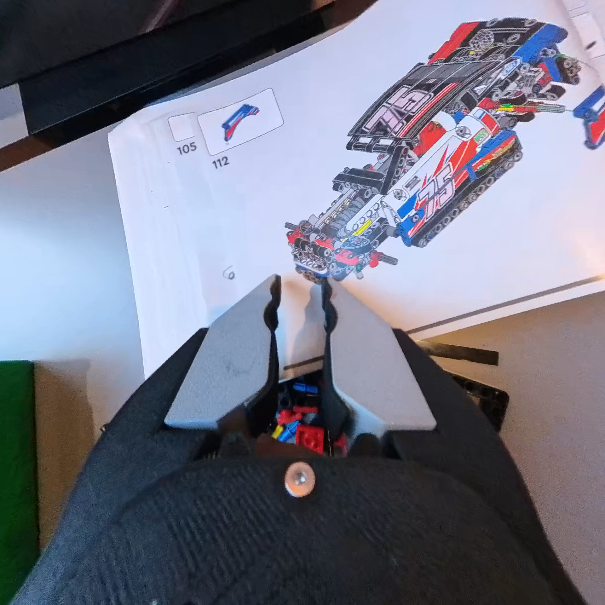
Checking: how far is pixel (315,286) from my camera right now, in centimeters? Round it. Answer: Depth: 16 cm.
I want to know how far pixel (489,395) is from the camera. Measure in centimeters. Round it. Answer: Approximately 14 cm.
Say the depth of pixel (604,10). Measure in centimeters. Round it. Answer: The depth is 15 cm.
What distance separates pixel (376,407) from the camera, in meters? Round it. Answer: Pixel (376,407) sits about 0.07 m away.
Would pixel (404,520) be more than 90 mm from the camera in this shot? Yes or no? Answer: no
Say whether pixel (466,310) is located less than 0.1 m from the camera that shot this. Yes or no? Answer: no
